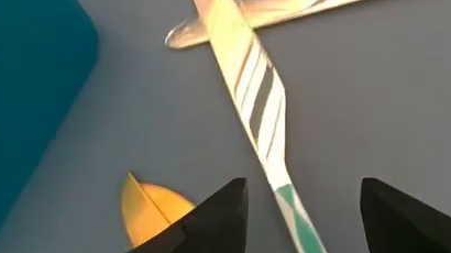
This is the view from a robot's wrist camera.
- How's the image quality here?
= Soft and slightly blurry
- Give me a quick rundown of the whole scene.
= A gripper's view of a plain grey surface with long, shiny metallic pieces on it, one pointing down between the fingers and another across the top. There's a smooth teal object on the left and a rounded orange one near the lower left.
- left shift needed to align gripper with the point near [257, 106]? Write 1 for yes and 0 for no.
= 1
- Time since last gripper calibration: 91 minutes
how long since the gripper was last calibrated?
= 91 minutes
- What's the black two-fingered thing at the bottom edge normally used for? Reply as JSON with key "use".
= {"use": "gripping and picking up objects"}
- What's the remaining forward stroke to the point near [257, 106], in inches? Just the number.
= 1.3
